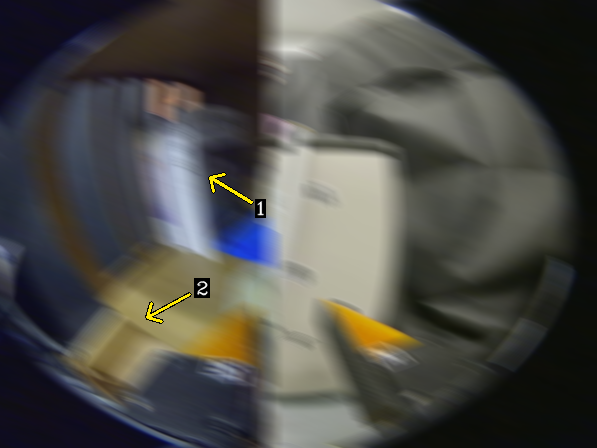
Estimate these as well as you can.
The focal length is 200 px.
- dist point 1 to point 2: 0.241 m
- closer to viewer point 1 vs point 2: Point 2
